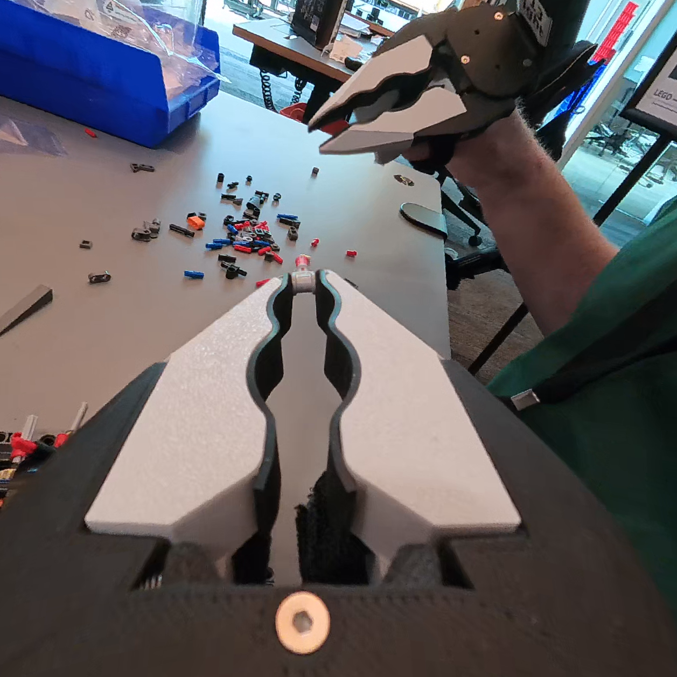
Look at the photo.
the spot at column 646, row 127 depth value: 38.4 inches
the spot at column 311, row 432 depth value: 11.3 inches
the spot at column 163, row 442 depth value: 2.9 inches
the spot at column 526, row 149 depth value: 14.6 inches
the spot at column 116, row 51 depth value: 16.1 inches
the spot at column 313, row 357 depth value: 13.3 inches
